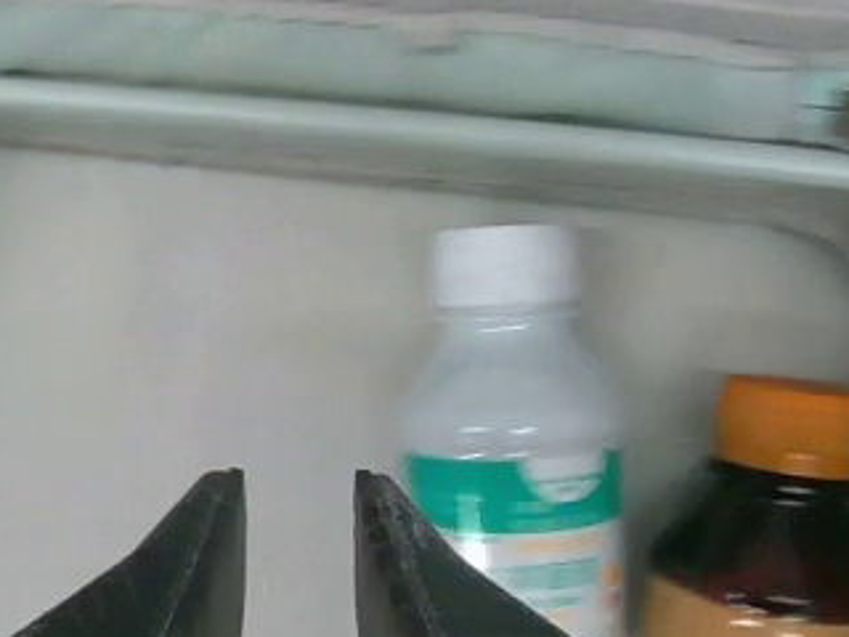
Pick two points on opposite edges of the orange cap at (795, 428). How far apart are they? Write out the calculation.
True size ≈ 1.7 cm
Edge pixels: (789, 473), (802, 381)
Size in the image = √((802 − 789)² + (473 − 381)²) = 93 px
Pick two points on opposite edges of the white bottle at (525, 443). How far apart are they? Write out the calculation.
True size ≈ 4.2 cm
Edge pixels: (404, 447), (617, 441)
Size in the image = √((617 − 404)² + (447 − 441)²) = 213 px
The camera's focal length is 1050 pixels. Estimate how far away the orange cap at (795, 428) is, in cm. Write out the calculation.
Depth = focal length × true size / size in the image = 1050 × 1.7 / 93 = 19.2 cm
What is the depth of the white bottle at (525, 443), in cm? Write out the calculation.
Depth = focal length × true size / size in the image = 1050 × 4.2 / 213 = 20.7 cm
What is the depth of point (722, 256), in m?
0.226
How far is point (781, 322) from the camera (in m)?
0.225
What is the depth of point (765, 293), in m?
0.225
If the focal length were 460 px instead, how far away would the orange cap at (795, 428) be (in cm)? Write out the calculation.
Depth = focal length × true size / size in the image = 460 × 1.7 / 93 = 8.4 cm
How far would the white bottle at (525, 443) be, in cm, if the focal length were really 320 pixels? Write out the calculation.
Depth = focal length × true size / size in the image = 320 × 4.2 / 213 = 6.3 cm
